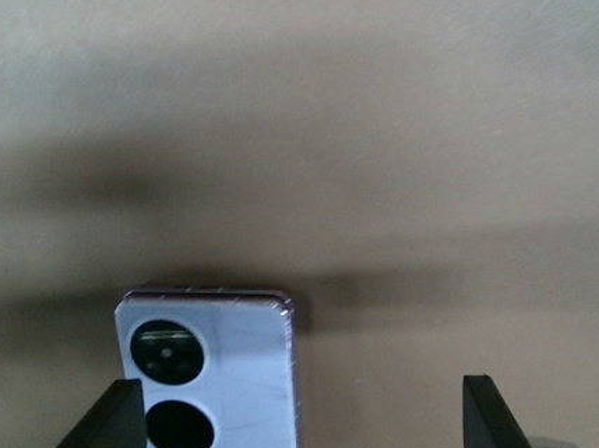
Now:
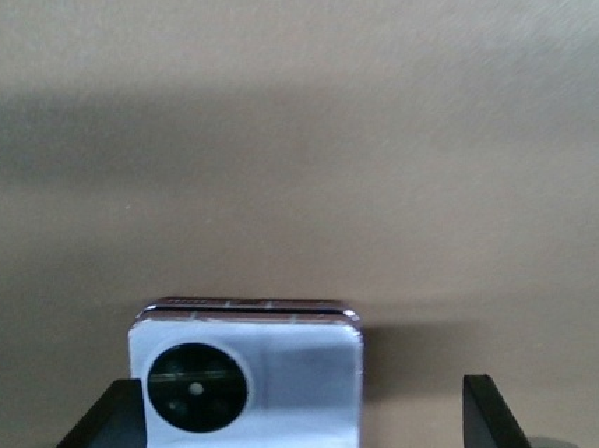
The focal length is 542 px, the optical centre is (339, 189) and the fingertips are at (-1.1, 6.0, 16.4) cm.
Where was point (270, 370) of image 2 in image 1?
[220, 340]
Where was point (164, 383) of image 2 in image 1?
[143, 348]
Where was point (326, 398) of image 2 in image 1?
[264, 361]
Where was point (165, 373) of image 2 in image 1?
[143, 341]
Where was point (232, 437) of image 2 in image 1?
[196, 389]
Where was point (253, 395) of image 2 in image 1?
[209, 358]
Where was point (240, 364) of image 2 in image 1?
[197, 335]
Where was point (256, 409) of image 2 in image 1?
[212, 368]
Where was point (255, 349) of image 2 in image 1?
[208, 324]
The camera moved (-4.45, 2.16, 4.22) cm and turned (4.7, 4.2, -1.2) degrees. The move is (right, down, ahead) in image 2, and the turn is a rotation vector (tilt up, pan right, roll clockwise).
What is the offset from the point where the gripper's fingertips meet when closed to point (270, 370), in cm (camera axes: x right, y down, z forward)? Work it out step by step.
Same point in image 1: (220, 340)
Lens distortion: small
With the camera's turn undone = (220, 340) rotated by (-4.7, -4.2, 1.2) degrees = (170, 390)
Parallax in x = 170 − 270 = -100 px
Pixels from centre = 170 − 339 = -169 px
Depth = (focal length × move right − pixels from centre × move ahead) ÷ parallax = (542 × (-4.45) − (-169) × 4.22) ÷ (-100) = (-2411.9 − (-713.18)) ÷ (-100) = -1698.72 ÷ (-100) = 17.0 cm
Right of the camera = (x − centre x) × depth ÷ focal length = (270 − 339) × 17.0 ÷ 542 = -2.2 cm
Down from the camera = (y − centre y) × depth ÷ focal length = (370 − 189) × 17.0 ÷ 542 = 5.7 cm
From the fingertips = (right, down, depth) − fingertips = (-2.2, 5.7, 17.0) − (-1.1, 6.0, 16.4) = (-1.1, -0.3, 0.6) cm
Is that point where the fingertips would close? maybe
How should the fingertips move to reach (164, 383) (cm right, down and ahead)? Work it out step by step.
Same point in image 1: (143, 348)
Lens distortion: small
With the camera's turn undone = (143, 348) rotated by (-4.7, -4.2, 1.2) degrees = (86, 399)
Parallax in x = 86 − 164 = -78 px
Pixels from centre = 86 − 339 = -253 px
Depth = (focal length × move right − pixels from centre × move ahead) ÷ parallax = (542 × (-4.45) − (-253) × 4.22) ÷ (-78) = (-2411.9 − (-1067.66)) ÷ (-78) = -1344.24 ÷ (-78) = 17.2 cm
Right of the camera = (x − centre x) × depth ÷ focal length = (164 − 339) × 17.2 ÷ 542 = -5.6 cm
Down from the camera = (y − centre y) × depth ÷ focal length = (383 − 189) × 17.2 ÷ 542 = 6.2 cm
From the fingertips = (right, down, depth) − fingertips = (-5.6, 6.2, 17.2) − (-1.1, 6.0, 16.4) = (-4.5, 0.2, 0.8) cm
Is that point where the fingertips would close? maybe
